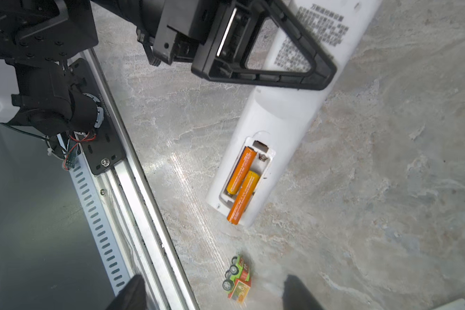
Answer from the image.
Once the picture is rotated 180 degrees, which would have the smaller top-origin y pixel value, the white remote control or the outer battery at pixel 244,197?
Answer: The outer battery
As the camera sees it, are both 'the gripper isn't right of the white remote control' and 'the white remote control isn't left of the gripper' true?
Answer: Yes
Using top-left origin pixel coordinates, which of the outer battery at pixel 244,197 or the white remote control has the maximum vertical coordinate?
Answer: The outer battery
